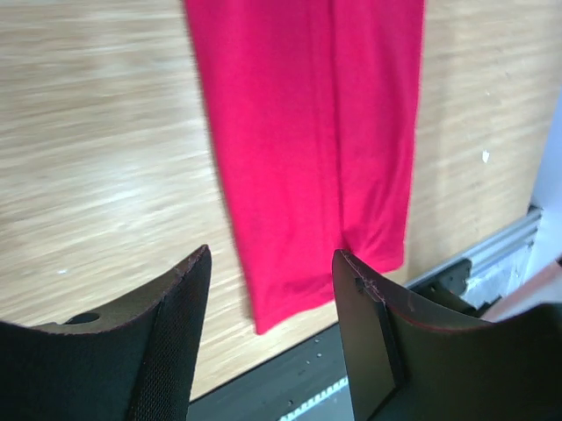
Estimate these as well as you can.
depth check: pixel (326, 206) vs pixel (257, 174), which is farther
Pixel (326, 206).
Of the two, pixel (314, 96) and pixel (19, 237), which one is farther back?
Pixel (314, 96).
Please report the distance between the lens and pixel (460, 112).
15.9 in.
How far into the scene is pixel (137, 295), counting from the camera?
3.7 in.
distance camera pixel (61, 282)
9.7 in.
